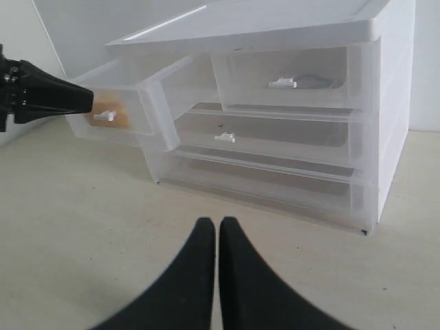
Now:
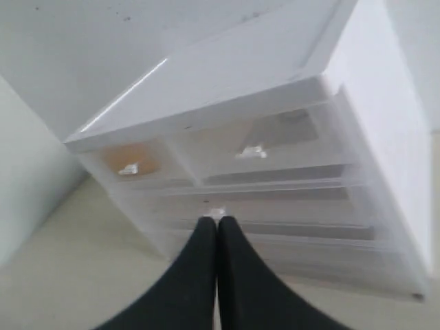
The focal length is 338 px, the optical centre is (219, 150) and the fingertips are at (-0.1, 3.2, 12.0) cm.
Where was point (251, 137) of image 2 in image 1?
[285, 72]
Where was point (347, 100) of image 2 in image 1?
[379, 50]
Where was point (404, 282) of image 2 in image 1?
[358, 222]
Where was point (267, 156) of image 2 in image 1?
[296, 86]
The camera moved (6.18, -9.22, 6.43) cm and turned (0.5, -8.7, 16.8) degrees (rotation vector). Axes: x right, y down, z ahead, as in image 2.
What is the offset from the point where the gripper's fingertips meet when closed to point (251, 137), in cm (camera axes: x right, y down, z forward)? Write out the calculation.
Same point in image 1: (285, 72)
Lens distortion: small
Without the rotation = (285, 72) rotated by (-0.5, 8.7, -16.8) degrees = (313, 48)
Parallax in y = 48 - 137 = -89 px
Pixels from centre = 48 - 150 = -102 px
Depth = (focal length * move down - pixels from centre * move ahead) / parallax = (338 * (-9.22) - (-102) * 6.43) / (-89) = (-3116.36 - (-655.86)) / (-89) = -2460.5 / (-89) = 27.6 cm
Right of the camera = (x - centre x) * depth / focal length = (251 - 219) * 27.6 / 338 = 2.6 cm
Down from the camera = (y - centre y) * depth / focal length = (137 - 150) * 27.6 / 338 = -1.1 cm
From the fingertips = (right, down, depth) - fingertips = (2.6, -1.1, 27.6) - (-0.1, 3.2, 12.0) = (2.7, -4.3, 15.6) cm
Between the fingers? no
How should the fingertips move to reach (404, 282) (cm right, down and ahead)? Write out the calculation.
Same point in image 1: (358, 222)
Lens distortion: small
Without the rotation = (358, 222) rotated by (-0.5, 8.7, -16.8) degrees = (439, 176)
Parallax in y = 176 - 282 = -106 px
Pixels from centre = 176 - 150 = 26 px
Depth = (focal length * move down - pixels from centre * move ahead) / parallax = (338 * (-9.22) - 26 * 6.43) / (-106) = (-3116.36 - 167.18) / (-106) = -3283.54 / (-106) = 31.0 cm
Right of the camera ~ 16.8 cm
Down from the camera ~ 12.0 cm
From the fingertips = (right, down, depth) - fingertips = (16.8, 12.0, 31.0) - (-0.1, 3.2, 12.0) = (16.9, 8.8, 19.0) cm
Between the fingers? no
